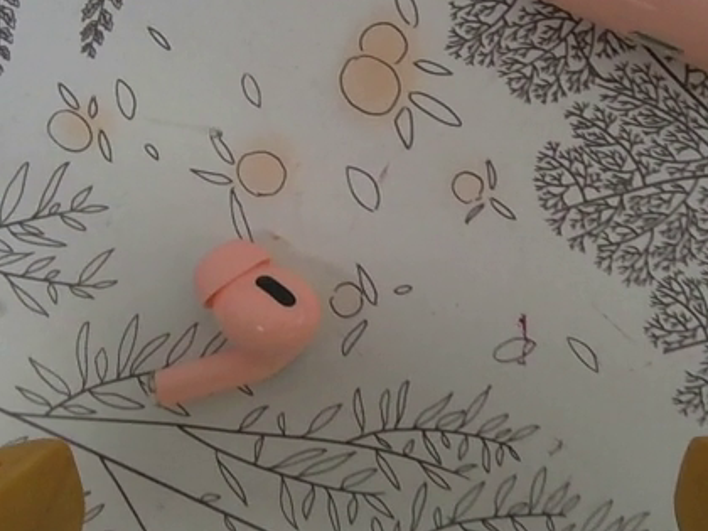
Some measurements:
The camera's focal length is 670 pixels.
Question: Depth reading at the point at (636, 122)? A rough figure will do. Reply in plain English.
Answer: The image puts the point at (636, 122) at a depth of 0.11 m.

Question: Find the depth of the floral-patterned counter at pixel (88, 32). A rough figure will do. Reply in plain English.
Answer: The camera's distance to the floral-patterned counter at pixel (88, 32) comes out to 0.11 m.

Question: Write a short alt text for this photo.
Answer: A pink wireless earbud lies on a white surface printed with leafy branches and small round shapes.

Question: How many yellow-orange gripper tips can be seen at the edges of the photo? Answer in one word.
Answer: Two

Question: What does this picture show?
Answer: It shows a close view of a pink earbud on a pale, plant-patterned surface, with part of another pink object at the top right and yellow-orange gripper tips at the lower edges.

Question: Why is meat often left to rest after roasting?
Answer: Resting lets the juices settle back into the meat, so less runs out when it is cut.

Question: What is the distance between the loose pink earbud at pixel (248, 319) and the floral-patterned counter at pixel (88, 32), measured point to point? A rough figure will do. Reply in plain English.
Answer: Going straight from the loose pink earbud at pixel (248, 319) to the floral-patterned counter at pixel (88, 32) covers 0.06 m.

